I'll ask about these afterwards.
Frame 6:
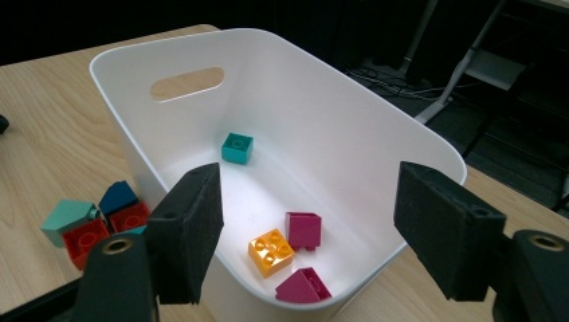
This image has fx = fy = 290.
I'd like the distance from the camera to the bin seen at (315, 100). 0.300 m
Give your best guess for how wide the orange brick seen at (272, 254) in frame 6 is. 0.037 m
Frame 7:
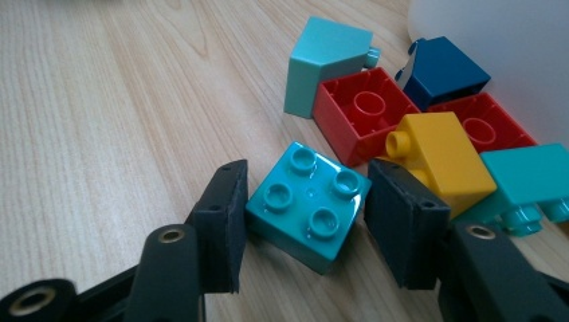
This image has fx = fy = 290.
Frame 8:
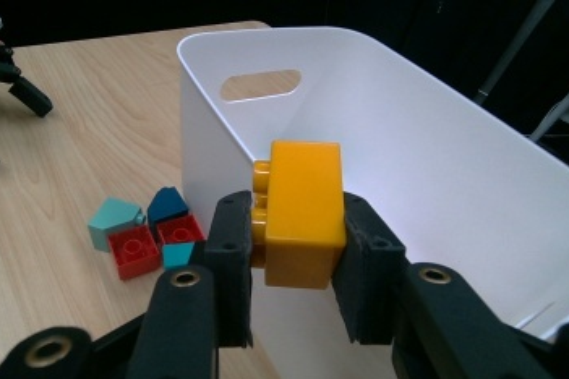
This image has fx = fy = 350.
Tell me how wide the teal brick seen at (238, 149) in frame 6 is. 0.034 m
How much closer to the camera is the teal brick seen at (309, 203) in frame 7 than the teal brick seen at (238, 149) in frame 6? 0.269 m
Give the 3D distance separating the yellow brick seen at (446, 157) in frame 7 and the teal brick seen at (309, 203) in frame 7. 0.049 m
